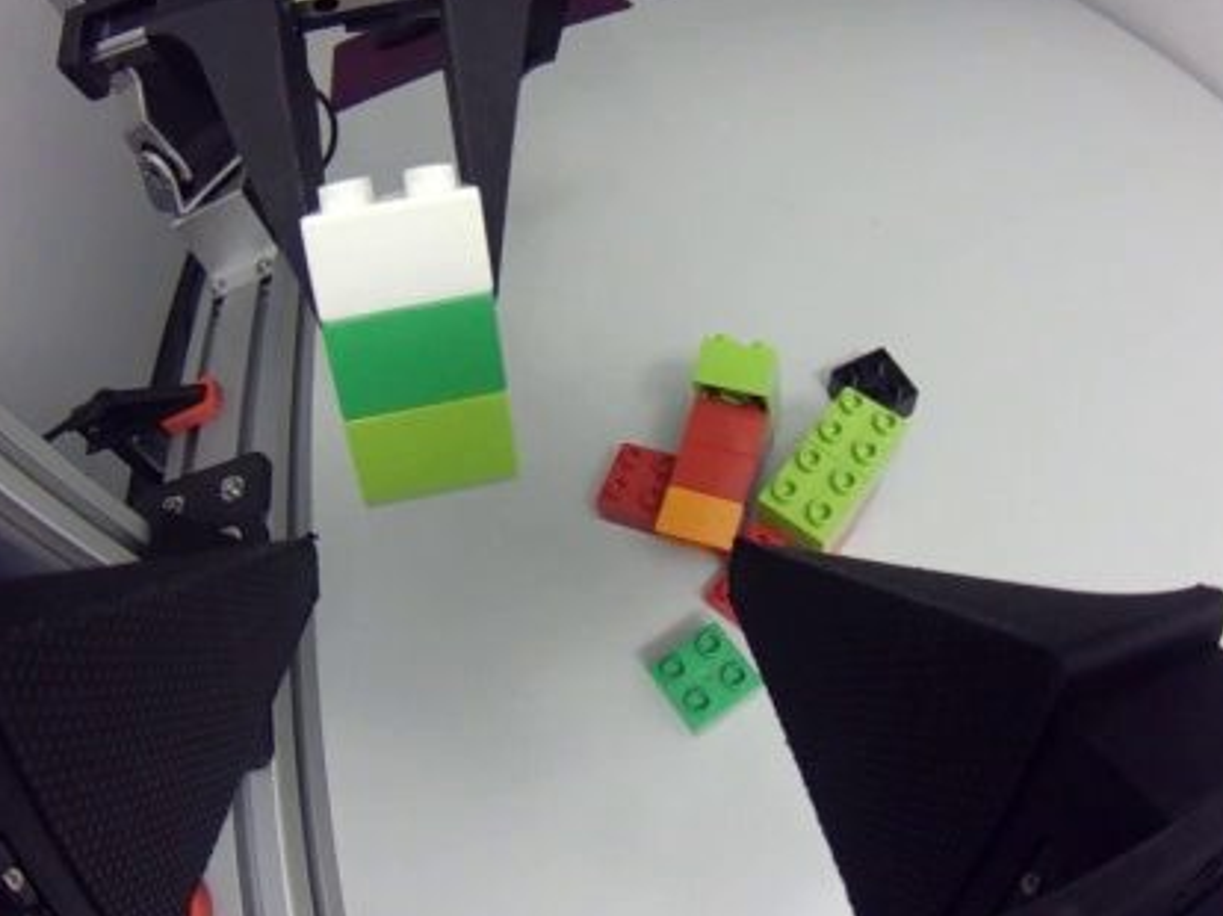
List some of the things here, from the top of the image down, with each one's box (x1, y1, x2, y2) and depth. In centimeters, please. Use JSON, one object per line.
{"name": "green toy block", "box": [322, 293, 505, 420], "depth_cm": 11.9}
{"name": "lime green toy block", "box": [691, 334, 777, 414], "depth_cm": 25.4}
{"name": "black plastic part", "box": [827, 349, 919, 417], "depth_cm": 28.2}
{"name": "lime green toy block", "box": [756, 387, 907, 550], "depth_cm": 22.7}
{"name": "lime green toy block", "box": [346, 393, 517, 505], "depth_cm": 12.6}
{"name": "red toy block", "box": [682, 396, 768, 458], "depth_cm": 26.2}
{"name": "red toy block", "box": [671, 437, 759, 502], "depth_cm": 25.7}
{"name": "red toy block", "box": [597, 443, 674, 532], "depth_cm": 27.9}
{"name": "black plastic part", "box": [133, 452, 272, 556], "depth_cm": 30.0}
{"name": "orange toy block", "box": [656, 485, 744, 553], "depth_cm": 25.2}
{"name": "green toy block", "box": [650, 623, 762, 733], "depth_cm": 22.4}

